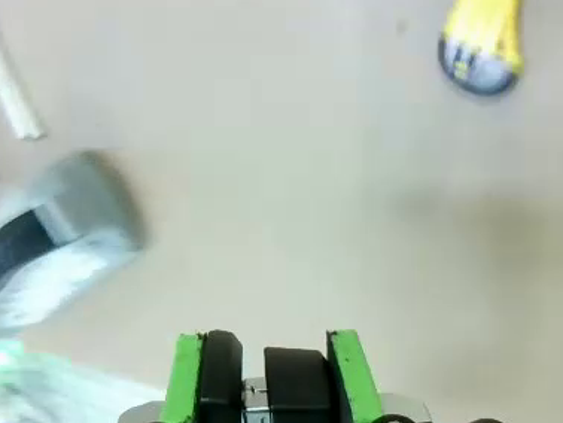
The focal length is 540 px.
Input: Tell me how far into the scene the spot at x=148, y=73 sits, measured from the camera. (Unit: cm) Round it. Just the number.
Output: 31
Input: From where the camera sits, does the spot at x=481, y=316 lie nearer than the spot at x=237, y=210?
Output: yes
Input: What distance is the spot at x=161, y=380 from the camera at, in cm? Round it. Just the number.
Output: 42
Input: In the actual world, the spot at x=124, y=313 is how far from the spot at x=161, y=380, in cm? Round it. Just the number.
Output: 6
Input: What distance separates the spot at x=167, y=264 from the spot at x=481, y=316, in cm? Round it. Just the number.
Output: 20
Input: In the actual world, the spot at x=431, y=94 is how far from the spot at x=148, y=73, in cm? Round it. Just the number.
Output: 16
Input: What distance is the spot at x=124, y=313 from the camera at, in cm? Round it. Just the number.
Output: 40
